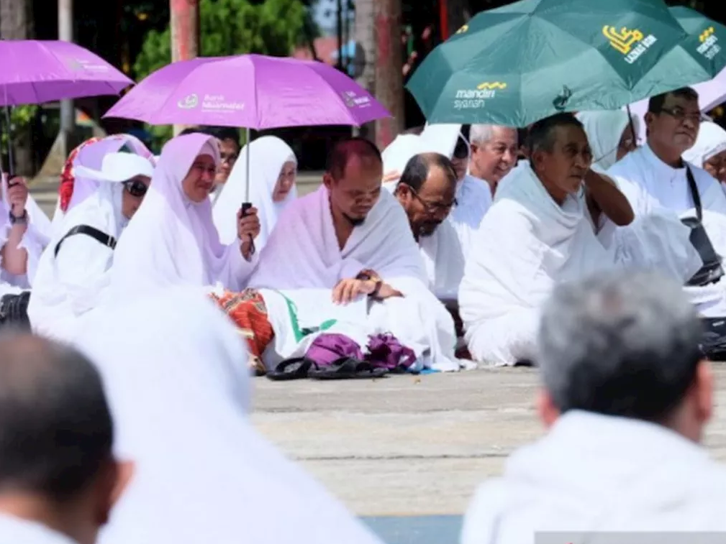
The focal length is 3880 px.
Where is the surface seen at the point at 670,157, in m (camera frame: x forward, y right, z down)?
(18.85, 1.50, -0.56)

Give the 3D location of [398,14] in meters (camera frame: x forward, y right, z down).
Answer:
(26.10, 0.24, -1.74)

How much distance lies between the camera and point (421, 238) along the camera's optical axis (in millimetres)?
19218

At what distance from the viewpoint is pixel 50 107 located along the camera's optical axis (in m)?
52.2

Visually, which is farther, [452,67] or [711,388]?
[452,67]

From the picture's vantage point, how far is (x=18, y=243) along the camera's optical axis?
1981 cm

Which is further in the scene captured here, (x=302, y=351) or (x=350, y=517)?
(x=302, y=351)

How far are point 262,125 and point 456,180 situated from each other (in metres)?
2.41

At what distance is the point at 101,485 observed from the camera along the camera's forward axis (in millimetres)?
4588

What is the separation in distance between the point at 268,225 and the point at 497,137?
1551 mm

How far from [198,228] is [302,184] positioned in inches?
996

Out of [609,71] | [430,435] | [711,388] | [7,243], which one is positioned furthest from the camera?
[7,243]

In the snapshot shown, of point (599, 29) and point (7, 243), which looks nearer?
point (599, 29)

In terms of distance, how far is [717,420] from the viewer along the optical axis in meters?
14.0

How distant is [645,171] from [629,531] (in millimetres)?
13621

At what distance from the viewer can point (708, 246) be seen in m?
18.6

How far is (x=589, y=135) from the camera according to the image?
2045 centimetres

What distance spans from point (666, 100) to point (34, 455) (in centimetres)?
1434

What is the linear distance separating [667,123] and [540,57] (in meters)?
2.12

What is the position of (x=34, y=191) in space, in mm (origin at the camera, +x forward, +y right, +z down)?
(43311, -3663, -900)

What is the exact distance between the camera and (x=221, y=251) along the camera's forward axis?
1818 cm

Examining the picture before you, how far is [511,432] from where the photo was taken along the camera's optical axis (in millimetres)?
13691

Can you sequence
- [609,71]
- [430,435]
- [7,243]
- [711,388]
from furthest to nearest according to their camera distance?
[7,243], [609,71], [430,435], [711,388]
